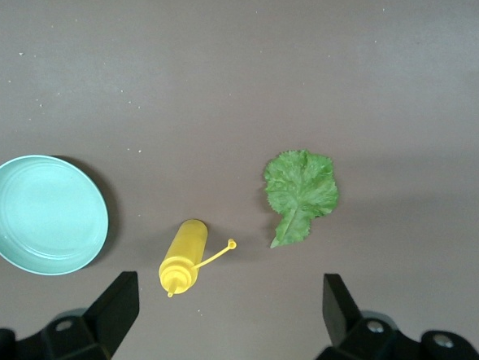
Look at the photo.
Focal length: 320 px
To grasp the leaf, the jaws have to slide right.
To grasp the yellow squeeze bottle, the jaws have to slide left.
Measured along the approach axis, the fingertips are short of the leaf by 0.336 m.
